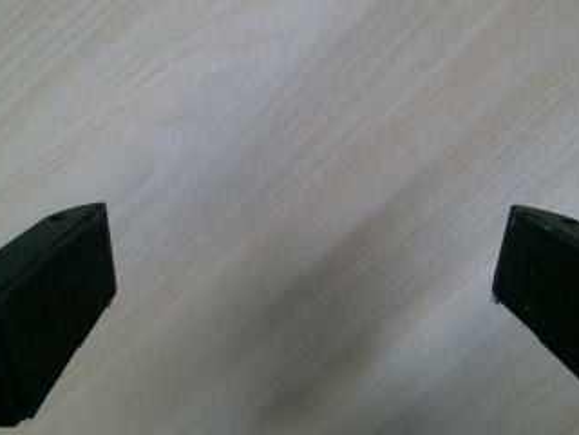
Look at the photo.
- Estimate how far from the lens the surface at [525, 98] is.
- 14.2 cm.
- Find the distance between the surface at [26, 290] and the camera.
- 6.3 cm.
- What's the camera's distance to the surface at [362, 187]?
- 14.3 cm.
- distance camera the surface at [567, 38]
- 14.2 cm.
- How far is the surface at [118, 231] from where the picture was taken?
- 14.8 cm.
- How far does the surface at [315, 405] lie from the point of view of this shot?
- 14.0 cm.
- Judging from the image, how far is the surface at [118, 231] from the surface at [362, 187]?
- 9.3 cm.
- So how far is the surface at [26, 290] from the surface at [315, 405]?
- 10.8 cm.
